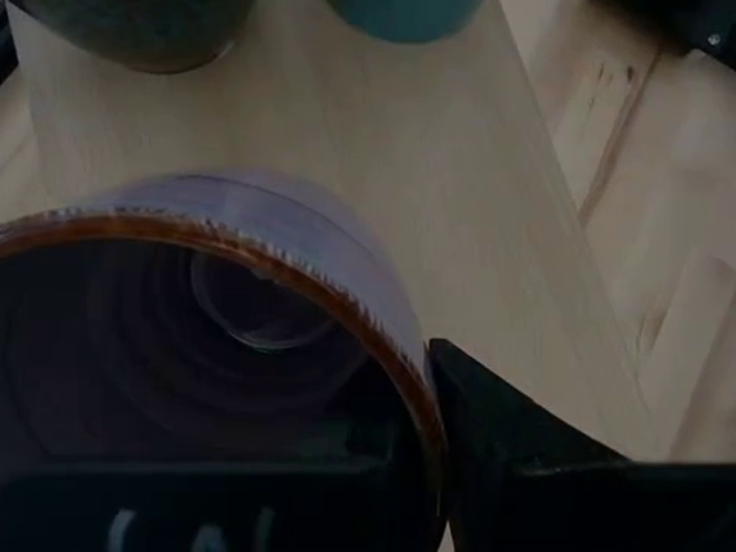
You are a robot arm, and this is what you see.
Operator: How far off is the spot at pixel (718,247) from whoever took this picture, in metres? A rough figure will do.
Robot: around 0.38 metres
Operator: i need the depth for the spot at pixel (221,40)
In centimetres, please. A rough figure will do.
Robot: around 18 centimetres
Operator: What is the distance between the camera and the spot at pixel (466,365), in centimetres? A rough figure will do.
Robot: around 9 centimetres
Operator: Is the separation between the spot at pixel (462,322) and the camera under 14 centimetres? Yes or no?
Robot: no
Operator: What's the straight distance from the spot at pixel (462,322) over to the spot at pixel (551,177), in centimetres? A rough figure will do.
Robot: around 7 centimetres
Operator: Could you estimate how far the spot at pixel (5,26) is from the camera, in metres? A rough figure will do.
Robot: around 0.32 metres
